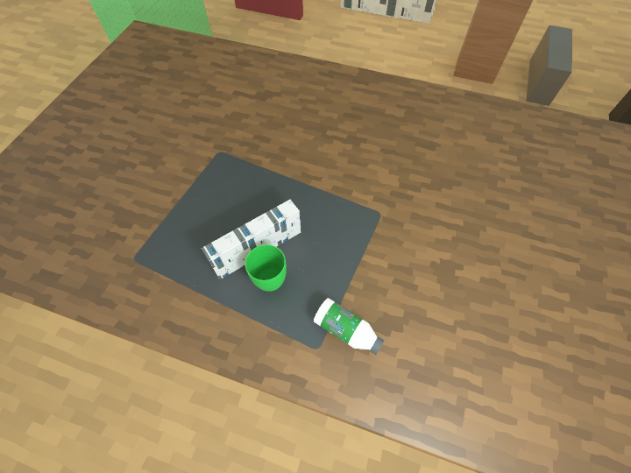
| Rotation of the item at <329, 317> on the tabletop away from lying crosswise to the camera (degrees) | 34 |
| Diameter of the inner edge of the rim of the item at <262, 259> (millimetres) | 71 |
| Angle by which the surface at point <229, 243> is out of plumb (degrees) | 89 |
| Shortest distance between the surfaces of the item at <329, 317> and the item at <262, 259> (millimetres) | 90 |
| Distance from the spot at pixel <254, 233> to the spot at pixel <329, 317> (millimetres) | 213 |
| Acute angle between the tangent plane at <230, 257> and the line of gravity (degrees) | 0 |
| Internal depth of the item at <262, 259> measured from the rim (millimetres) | 80 |
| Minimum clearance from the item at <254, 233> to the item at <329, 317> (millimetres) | 167 |
